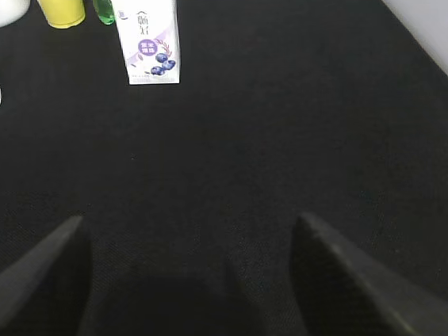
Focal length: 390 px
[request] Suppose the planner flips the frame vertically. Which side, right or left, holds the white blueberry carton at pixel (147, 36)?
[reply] left
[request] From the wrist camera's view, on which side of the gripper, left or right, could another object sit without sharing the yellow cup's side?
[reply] right
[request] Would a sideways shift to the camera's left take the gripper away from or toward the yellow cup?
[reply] toward
